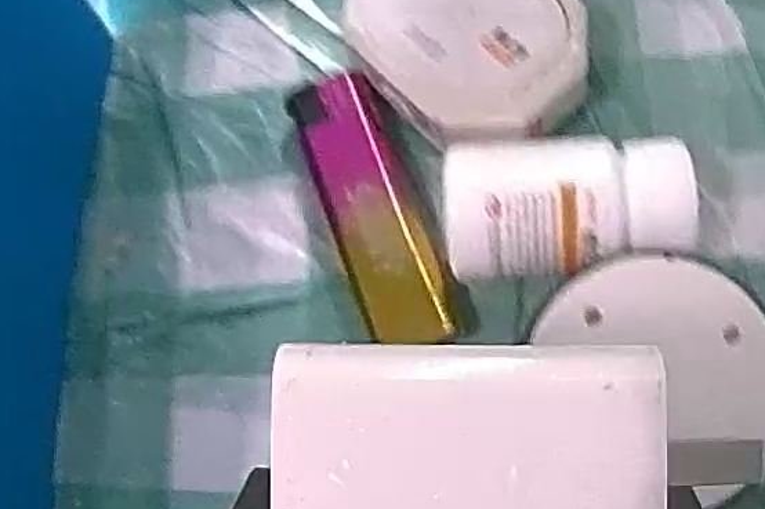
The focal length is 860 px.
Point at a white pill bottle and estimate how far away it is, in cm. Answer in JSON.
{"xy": [558, 204], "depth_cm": 18.8}
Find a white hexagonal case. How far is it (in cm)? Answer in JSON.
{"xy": [468, 29], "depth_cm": 21.4}
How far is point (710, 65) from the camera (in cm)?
22.8
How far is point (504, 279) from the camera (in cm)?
21.5
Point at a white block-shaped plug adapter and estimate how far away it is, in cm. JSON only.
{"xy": [468, 493], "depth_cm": 10.7}
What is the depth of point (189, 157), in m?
0.233
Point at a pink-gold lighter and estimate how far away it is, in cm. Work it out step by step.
Position in the image: (372, 208)
Edge pixels: (330, 231), (423, 196)
Span in the image = √((423 - 330)² + (231 - 196)²) = 99 px
Actual span ≈ 2.5 cm
Depth = focal length · actual span / span in the image = 860 · 2.5 / 99 = 21.7 cm
